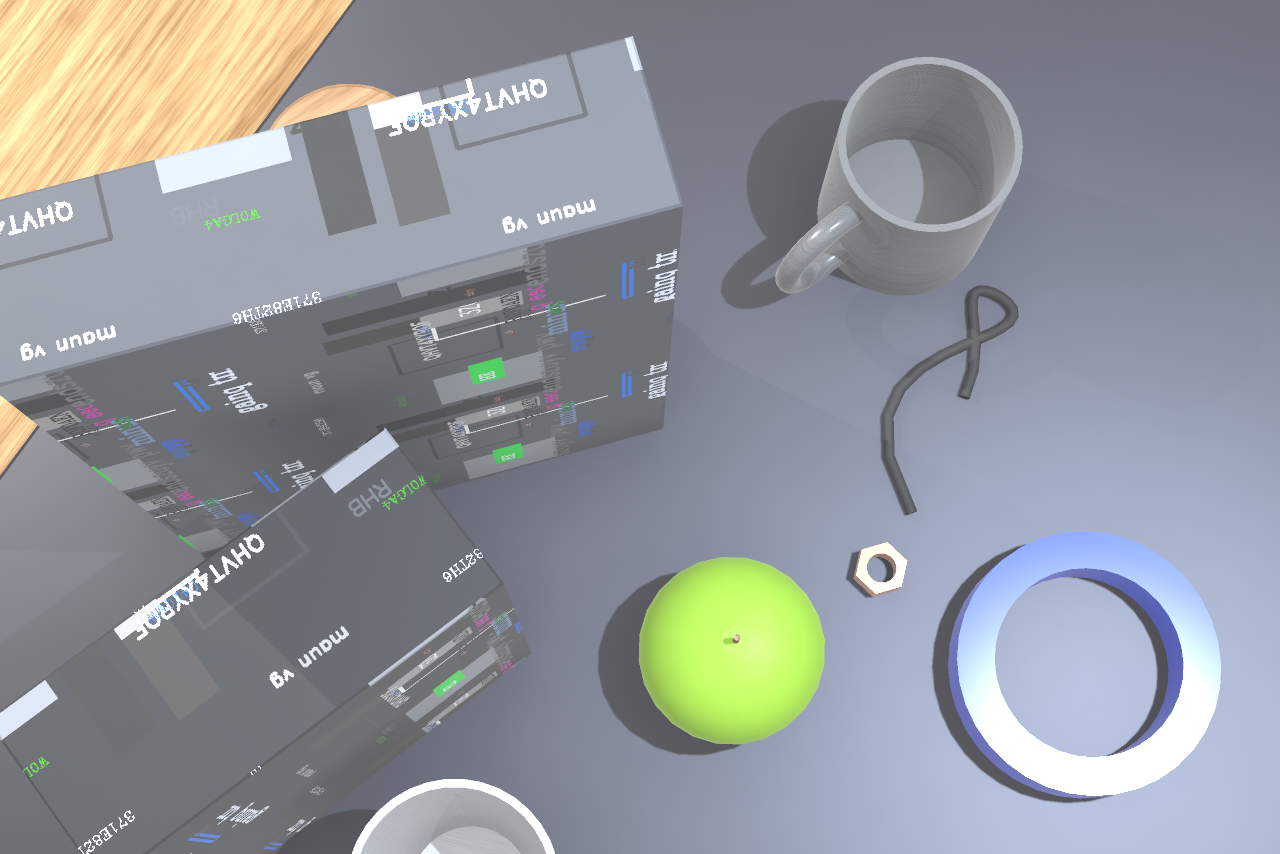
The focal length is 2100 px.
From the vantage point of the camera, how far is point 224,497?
0.788m

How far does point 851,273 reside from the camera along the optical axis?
89.7cm

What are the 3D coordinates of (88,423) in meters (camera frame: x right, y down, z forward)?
(-0.169, -0.001, 0.643)

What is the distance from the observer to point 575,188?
59.7 cm

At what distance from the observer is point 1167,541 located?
2.886ft

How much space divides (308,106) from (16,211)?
21.5 cm

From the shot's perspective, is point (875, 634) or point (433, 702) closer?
point (433, 702)

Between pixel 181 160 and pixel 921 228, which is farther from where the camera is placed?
pixel 921 228

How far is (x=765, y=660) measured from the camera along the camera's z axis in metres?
0.801

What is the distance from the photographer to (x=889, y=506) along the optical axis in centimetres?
88.2

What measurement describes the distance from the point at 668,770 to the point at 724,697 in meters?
0.070

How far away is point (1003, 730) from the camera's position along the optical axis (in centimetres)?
83.8

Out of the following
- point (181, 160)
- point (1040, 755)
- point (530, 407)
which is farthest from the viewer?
point (1040, 755)

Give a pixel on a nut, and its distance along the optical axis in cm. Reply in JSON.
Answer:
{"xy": [888, 555], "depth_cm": 86.8}

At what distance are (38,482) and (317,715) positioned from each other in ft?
0.913

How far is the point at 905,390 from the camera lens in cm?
88.9

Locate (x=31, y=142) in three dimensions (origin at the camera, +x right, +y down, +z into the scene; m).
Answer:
(-0.521, -0.243, 1.797)

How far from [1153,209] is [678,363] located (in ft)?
0.714
